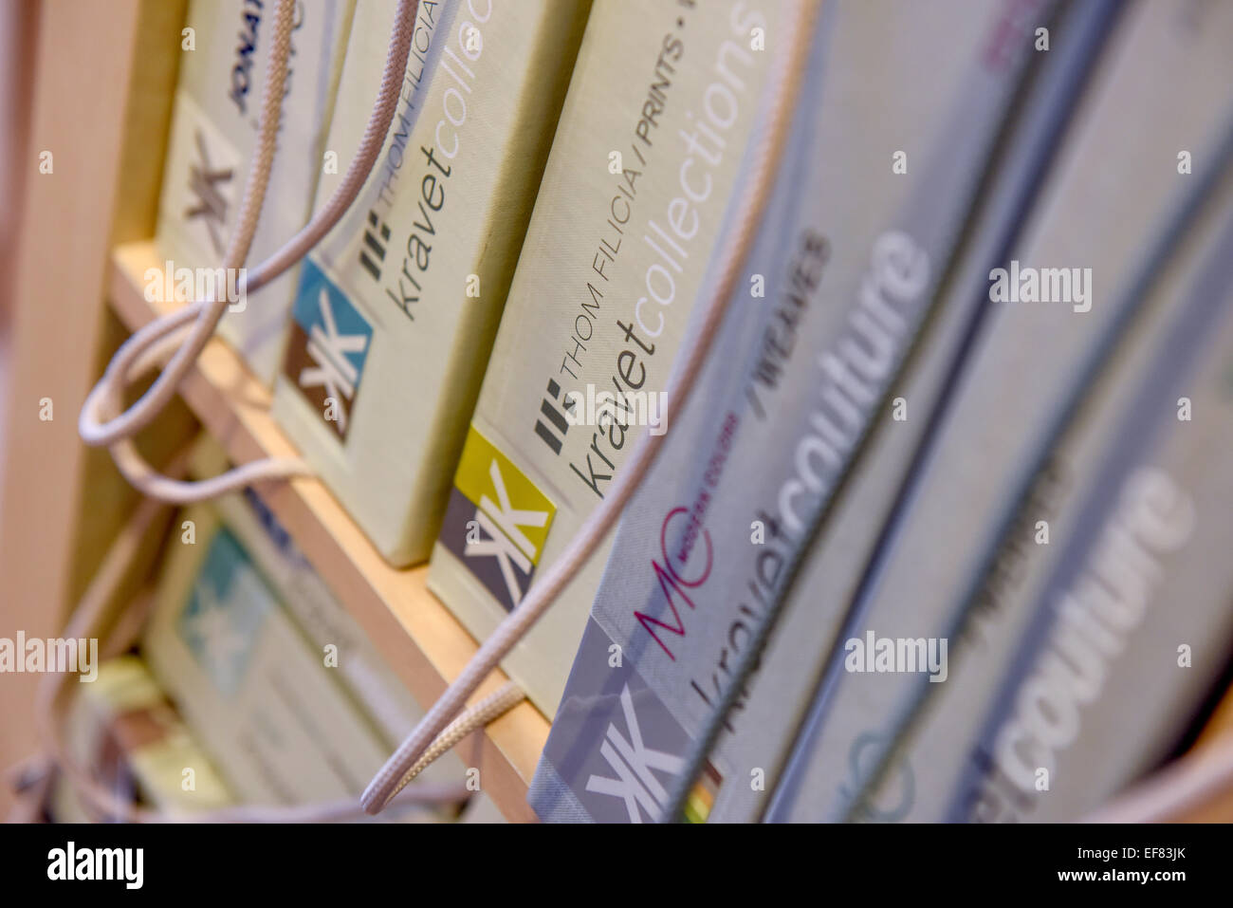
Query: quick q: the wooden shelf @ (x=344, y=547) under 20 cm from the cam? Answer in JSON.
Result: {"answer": false}
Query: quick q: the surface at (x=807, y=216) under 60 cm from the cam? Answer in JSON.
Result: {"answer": true}
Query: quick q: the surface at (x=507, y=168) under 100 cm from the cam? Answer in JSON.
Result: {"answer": true}
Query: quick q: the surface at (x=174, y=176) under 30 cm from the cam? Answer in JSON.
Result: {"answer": false}
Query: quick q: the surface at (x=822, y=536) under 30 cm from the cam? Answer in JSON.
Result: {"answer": false}
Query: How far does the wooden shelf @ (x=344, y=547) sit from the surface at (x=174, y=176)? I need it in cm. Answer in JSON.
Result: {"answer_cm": 16.7}
